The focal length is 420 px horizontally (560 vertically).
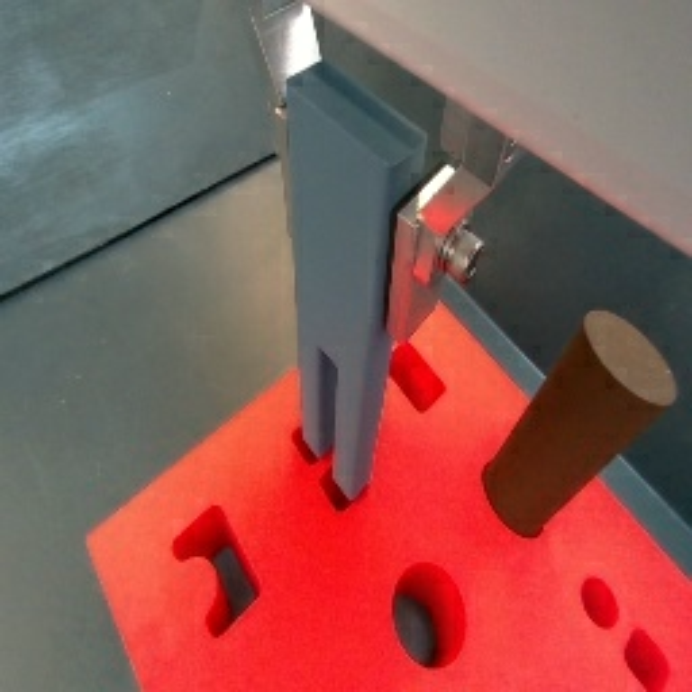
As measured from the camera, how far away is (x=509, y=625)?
0.20 m

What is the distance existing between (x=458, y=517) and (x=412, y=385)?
0.08 m

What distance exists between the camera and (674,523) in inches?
11.21

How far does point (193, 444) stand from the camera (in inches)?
10.97

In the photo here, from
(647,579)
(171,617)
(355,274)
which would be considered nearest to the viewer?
(355,274)

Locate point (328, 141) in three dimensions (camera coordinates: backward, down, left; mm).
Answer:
(-112, -41, 3)

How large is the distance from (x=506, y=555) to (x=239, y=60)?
0.39 metres

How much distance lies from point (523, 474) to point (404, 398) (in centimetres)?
7.5

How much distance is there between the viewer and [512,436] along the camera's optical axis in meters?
0.20

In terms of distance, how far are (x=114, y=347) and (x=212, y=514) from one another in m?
0.15

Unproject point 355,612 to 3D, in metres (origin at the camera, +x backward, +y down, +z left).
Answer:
(-0.196, 0.093, -0.008)

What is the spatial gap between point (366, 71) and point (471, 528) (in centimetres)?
31.5

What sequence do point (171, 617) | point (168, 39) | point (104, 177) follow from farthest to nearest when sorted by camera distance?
1. point (168, 39)
2. point (104, 177)
3. point (171, 617)

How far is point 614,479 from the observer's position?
0.970 feet

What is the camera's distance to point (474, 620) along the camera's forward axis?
0.653 ft

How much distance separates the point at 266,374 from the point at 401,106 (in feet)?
0.70

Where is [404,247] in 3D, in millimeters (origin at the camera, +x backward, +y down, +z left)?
(-111, -19, -17)

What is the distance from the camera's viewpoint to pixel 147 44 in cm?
35.9

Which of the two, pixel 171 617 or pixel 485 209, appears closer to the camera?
pixel 171 617

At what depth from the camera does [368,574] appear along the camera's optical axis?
0.670 ft

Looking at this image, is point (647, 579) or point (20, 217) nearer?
point (647, 579)

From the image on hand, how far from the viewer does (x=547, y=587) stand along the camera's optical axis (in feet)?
0.69

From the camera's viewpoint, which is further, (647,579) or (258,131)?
(258,131)
